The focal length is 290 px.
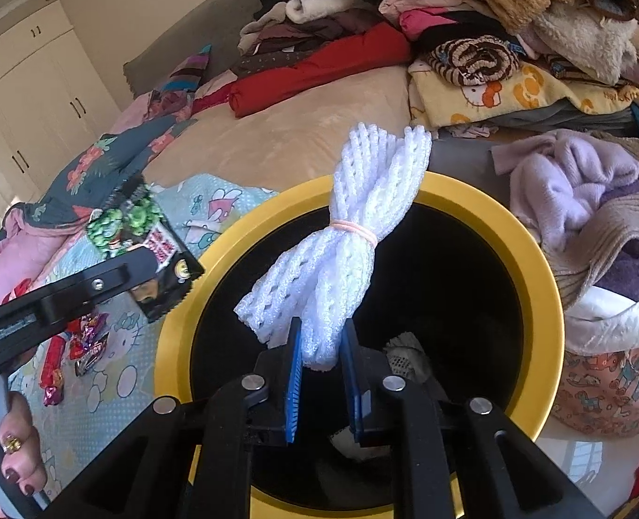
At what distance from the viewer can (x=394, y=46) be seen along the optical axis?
562mm

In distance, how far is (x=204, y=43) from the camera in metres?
1.206

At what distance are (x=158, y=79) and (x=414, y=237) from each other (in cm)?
215.5

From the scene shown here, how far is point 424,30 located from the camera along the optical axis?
496 millimetres

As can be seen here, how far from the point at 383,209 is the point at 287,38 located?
0.815 meters

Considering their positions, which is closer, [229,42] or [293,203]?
[293,203]

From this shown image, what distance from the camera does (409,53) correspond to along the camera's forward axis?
59.3cm

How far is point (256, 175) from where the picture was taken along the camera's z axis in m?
0.394

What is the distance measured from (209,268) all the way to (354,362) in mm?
182

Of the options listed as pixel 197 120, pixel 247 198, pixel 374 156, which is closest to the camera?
pixel 374 156

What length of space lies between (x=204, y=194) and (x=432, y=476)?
38.8 cm

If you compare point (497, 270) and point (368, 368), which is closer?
point (368, 368)

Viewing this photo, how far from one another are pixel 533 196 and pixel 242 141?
0.533 m

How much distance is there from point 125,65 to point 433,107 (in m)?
2.421

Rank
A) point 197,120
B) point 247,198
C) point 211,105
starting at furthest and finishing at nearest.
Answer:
1. point 211,105
2. point 197,120
3. point 247,198

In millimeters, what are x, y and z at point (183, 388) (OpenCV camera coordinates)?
(-96, 91, 172)

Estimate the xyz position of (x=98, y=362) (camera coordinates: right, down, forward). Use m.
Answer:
(-0.256, 0.120, 0.244)

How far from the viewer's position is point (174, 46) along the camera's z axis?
1.282m

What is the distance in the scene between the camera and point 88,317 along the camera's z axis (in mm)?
284

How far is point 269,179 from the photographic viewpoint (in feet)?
1.249

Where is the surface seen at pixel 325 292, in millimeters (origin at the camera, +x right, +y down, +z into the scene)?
(3, 13, 115)

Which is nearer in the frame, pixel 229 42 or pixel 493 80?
pixel 493 80

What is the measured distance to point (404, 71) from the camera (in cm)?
63.8
